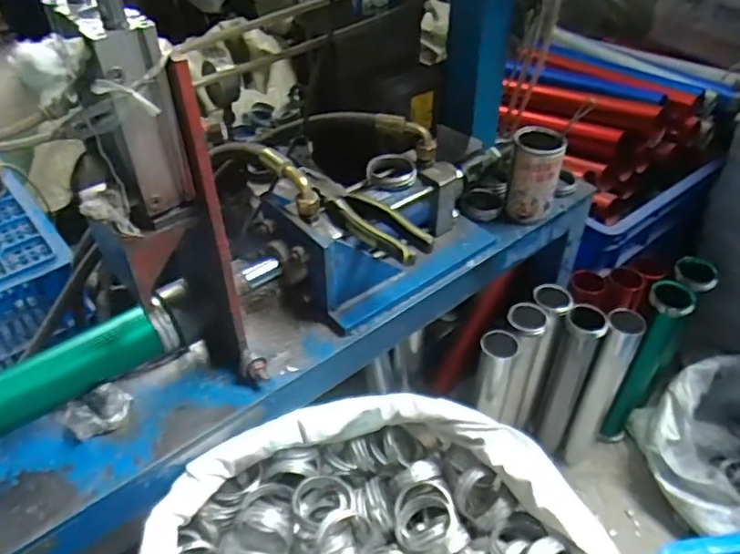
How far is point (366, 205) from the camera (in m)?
0.641
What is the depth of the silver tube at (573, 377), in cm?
97.7
